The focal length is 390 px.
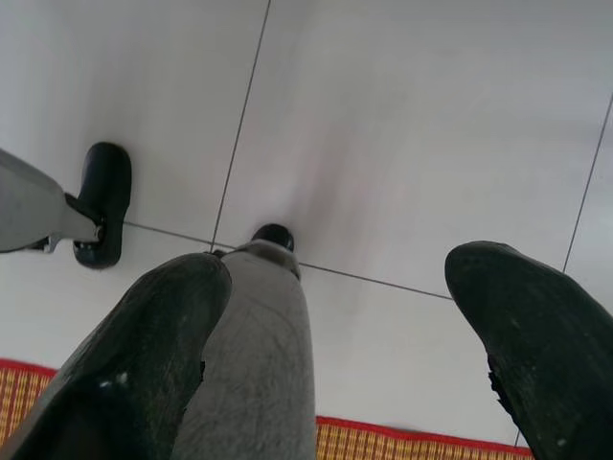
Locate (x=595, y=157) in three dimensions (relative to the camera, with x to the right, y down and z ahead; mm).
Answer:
(428, -100, 583)

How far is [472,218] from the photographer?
58.4cm

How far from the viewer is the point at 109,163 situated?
1.839 feet

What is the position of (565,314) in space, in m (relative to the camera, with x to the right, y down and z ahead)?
(0.043, 0.015, 0.065)

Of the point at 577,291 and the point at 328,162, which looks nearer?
the point at 577,291

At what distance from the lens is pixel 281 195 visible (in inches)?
23.06

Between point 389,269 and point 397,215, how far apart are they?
3.27 inches

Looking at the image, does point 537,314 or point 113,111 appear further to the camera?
point 113,111

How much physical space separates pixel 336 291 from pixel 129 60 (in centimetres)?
45.2

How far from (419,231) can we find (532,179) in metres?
0.182

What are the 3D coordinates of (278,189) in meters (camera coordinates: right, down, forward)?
(-0.043, -0.054, 0.585)

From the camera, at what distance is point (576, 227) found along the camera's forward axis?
0.585 metres

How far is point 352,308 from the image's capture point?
0.597 meters

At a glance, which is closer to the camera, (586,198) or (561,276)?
(561,276)

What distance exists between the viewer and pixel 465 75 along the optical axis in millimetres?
568

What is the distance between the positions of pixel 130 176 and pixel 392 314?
0.445m

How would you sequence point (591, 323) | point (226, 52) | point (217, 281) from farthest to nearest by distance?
point (226, 52) > point (217, 281) > point (591, 323)

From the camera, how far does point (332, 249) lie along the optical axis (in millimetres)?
589

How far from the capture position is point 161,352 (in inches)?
2.54

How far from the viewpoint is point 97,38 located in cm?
55.6

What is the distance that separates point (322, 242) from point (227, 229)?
14.3cm

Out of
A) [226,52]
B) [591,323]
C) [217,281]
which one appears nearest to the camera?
[591,323]

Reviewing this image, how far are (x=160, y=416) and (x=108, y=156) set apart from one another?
22.78 inches
